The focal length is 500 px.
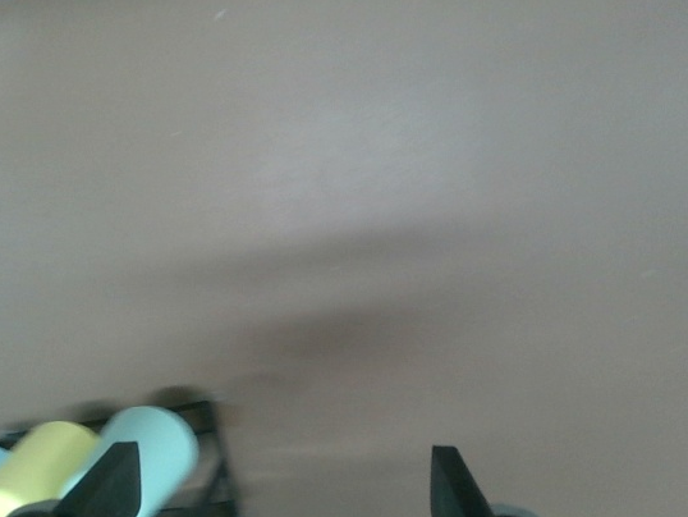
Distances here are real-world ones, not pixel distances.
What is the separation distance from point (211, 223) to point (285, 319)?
113 mm

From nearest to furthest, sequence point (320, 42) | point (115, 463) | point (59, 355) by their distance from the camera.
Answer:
point (115, 463)
point (320, 42)
point (59, 355)

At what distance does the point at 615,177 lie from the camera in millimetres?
452

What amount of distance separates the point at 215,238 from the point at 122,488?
1.115 feet

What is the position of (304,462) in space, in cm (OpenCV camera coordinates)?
(-3.9, 20.3, 48.4)

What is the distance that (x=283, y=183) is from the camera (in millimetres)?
451

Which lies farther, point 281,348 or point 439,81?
point 281,348

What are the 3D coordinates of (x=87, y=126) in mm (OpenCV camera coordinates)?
(-234, -121, 444)

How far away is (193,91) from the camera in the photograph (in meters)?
0.441

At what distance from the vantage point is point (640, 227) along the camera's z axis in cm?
45.8

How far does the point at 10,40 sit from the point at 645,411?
2.240ft

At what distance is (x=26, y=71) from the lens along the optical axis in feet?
1.437

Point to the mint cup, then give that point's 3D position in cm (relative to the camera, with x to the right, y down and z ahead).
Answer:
(160, 447), at (-14.5, 14.9, 37.9)

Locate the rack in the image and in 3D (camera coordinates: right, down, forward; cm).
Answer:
(212, 480), at (-11.8, 20.0, 43.3)

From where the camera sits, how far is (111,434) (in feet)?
1.255

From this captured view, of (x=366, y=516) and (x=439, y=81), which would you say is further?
(x=366, y=516)

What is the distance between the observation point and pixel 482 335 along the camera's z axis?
1.540ft

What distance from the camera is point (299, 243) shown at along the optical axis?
18.03 inches

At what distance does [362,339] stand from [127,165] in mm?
272
